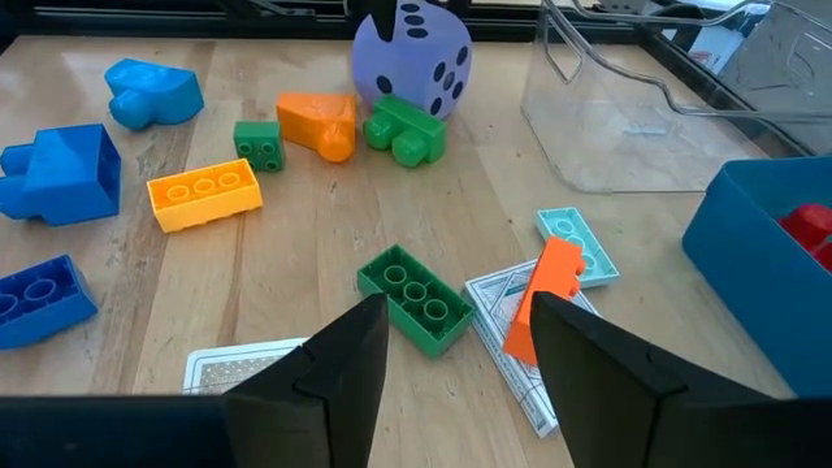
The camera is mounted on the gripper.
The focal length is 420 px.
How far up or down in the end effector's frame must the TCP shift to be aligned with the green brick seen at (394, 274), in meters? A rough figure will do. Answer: The TCP, moving up or down in the gripper's frame to center on the green brick seen at (394, 274), needs to go 0.05 meters down.
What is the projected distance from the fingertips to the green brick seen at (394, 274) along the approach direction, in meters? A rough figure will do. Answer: 0.13 meters or so.
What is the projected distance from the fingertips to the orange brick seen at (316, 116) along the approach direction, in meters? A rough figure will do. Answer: 0.24 meters or so.
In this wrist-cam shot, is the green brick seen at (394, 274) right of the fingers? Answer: nope
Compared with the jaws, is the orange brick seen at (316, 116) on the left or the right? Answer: The answer is left.
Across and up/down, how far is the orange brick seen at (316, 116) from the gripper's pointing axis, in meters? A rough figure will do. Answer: Move 0.09 meters to the left and 0.03 meters up.
